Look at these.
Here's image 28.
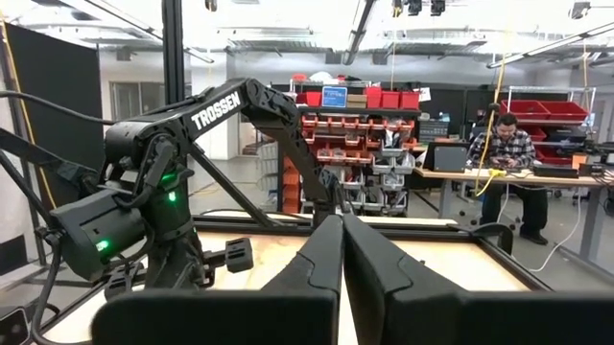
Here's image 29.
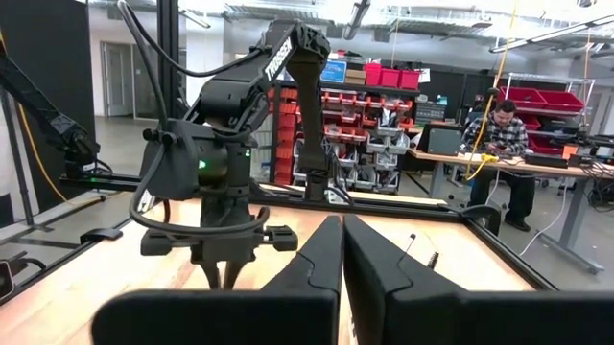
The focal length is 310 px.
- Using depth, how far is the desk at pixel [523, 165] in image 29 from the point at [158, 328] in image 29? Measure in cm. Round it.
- 265 cm
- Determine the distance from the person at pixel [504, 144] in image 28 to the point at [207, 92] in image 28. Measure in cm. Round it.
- 290 cm
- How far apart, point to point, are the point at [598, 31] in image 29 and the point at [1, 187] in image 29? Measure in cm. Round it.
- 664 cm
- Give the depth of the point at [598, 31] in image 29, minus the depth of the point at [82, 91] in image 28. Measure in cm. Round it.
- 152 cm
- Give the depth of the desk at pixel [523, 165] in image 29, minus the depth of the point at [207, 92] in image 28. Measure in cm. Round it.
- 176 cm
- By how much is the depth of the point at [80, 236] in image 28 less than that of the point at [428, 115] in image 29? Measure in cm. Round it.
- 344 cm
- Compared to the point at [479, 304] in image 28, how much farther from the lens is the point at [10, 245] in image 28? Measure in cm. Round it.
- 208 cm
